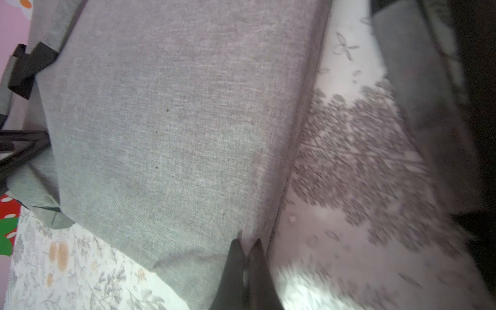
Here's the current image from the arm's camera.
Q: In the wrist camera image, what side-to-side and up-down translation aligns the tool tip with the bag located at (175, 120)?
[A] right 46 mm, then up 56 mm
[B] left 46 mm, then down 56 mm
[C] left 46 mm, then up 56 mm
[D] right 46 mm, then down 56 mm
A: C
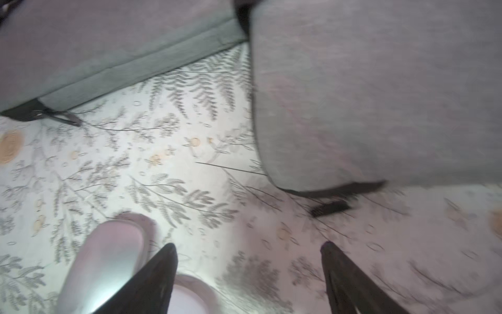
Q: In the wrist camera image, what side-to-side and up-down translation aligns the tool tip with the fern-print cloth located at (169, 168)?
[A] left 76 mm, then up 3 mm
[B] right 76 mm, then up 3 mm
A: A
